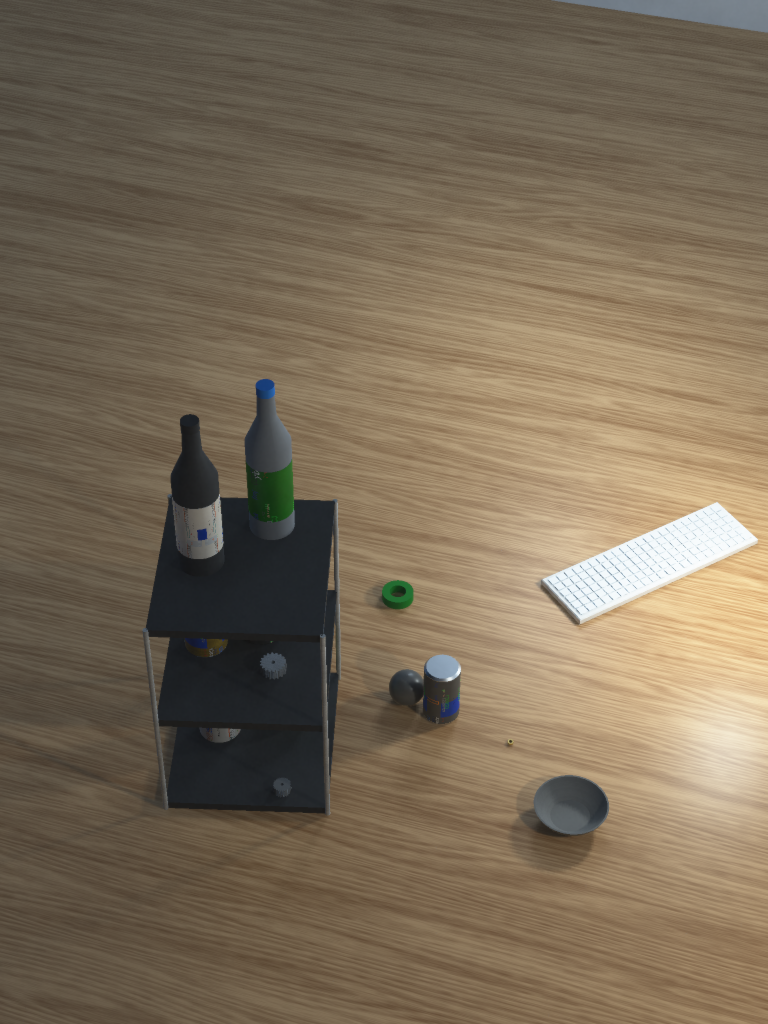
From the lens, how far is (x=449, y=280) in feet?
14.980

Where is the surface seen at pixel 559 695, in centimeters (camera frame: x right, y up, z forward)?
(32.3, -33.8, 361.2)

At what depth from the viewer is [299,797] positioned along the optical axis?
11.202 feet

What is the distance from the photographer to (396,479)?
13.294 feet

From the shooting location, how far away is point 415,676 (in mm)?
3561

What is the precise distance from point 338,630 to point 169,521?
0.423m

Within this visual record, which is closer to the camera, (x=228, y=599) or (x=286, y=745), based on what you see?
(x=228, y=599)

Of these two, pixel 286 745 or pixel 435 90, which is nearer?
pixel 286 745

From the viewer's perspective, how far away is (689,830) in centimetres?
338.2

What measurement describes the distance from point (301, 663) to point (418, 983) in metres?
0.573

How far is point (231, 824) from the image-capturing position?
3390 mm

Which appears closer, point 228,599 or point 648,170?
point 228,599

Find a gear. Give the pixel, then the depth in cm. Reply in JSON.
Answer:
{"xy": [282, 787], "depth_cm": 341.0}

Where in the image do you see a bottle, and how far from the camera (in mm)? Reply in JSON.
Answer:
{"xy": [269, 469], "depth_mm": 3163}

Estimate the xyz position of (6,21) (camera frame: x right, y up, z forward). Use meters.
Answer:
(-1.052, 1.367, 5.465)

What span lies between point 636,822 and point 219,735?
2.456ft

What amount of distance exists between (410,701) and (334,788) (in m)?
0.225

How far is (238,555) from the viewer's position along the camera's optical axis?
3.241 meters

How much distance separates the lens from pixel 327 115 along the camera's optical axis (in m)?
5.101
